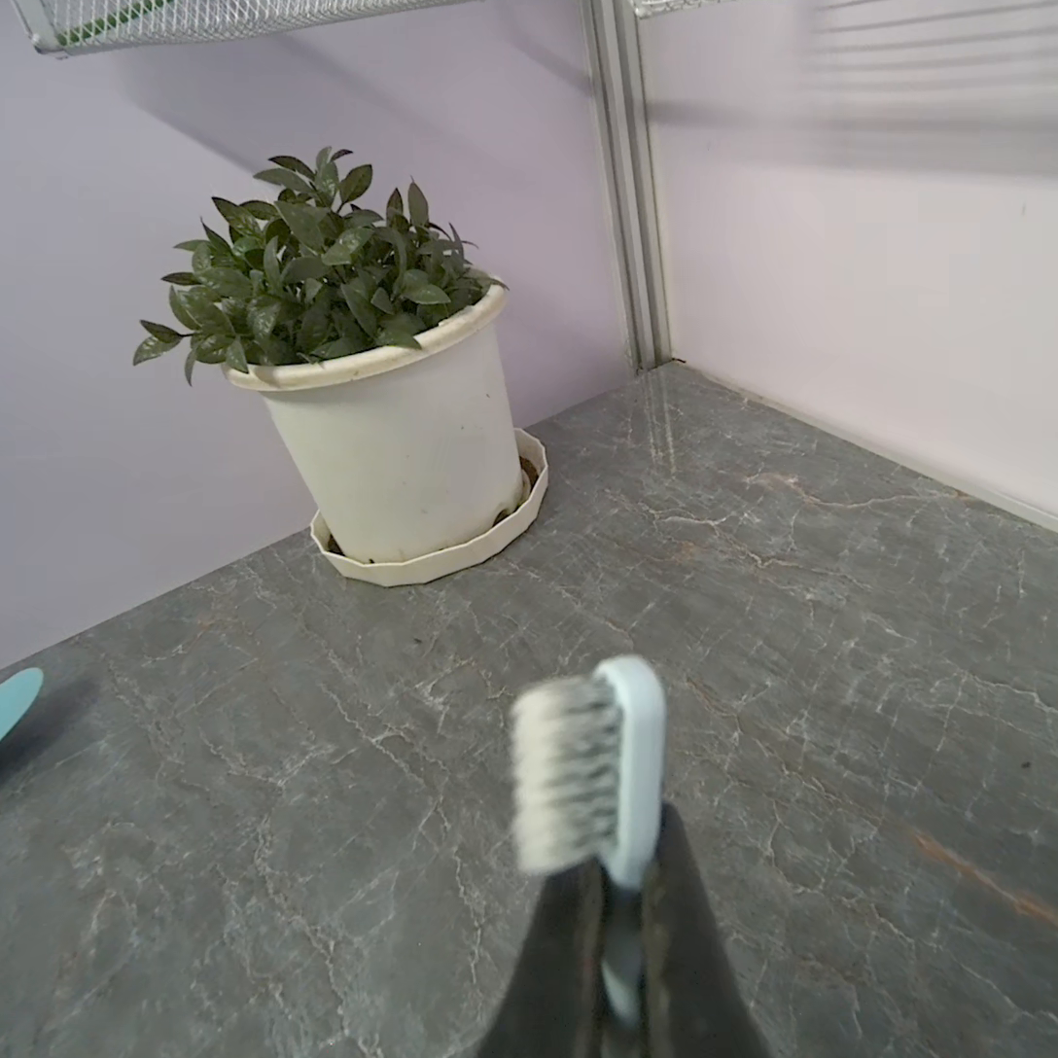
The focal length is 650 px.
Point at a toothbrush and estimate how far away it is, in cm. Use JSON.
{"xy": [583, 723], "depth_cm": 7.9}
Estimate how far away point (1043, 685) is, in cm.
28.4
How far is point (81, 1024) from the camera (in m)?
0.236
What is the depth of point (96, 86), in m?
0.384
